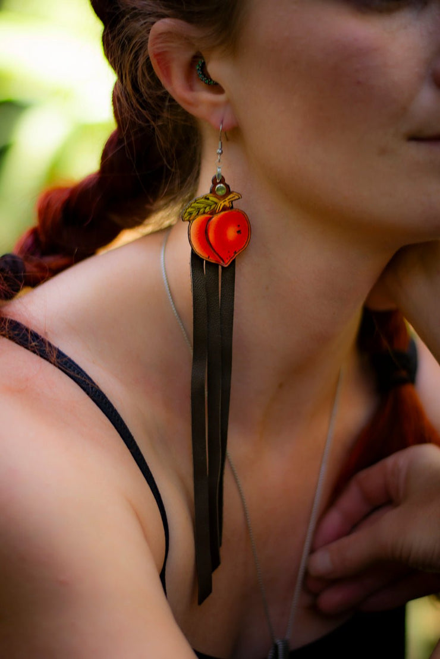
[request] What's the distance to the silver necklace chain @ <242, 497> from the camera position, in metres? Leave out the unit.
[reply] 0.55
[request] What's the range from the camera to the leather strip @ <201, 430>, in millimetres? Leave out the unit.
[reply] 505
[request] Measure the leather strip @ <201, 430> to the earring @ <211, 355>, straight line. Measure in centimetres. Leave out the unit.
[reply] 4
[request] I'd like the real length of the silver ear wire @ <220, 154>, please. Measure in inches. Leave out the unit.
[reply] 1
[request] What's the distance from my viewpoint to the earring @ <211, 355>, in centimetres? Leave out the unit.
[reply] 50
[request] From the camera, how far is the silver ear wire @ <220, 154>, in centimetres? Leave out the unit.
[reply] 50
